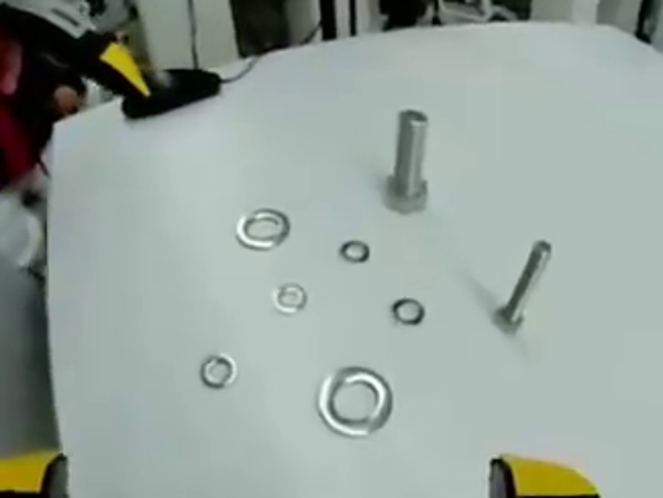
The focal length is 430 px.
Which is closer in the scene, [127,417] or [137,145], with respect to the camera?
[127,417]

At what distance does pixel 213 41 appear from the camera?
1793 millimetres

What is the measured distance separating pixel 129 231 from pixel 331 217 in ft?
0.471

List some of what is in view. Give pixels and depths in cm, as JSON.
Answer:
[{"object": "large upright bolt", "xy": [406, 162], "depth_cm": 27.2}, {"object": "thin small bolt", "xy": [523, 288], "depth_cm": 20.6}]

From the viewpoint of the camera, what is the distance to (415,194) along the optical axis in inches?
11.37

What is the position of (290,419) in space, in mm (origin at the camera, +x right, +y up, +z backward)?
(-17, -80, -191)

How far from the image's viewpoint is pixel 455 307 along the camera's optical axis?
238 millimetres

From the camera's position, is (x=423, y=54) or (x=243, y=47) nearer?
(x=423, y=54)

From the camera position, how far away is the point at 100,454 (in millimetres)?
172

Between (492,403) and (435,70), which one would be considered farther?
(435,70)

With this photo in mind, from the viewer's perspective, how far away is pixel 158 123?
397 millimetres

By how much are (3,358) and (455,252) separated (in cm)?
28.7

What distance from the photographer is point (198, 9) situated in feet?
5.470

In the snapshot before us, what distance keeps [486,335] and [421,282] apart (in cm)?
5.0

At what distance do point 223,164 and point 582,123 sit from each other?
375mm

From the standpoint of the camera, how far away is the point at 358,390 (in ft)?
0.664

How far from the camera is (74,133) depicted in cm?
40.1

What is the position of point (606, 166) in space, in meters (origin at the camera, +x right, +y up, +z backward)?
(0.265, 0.080, -0.347)
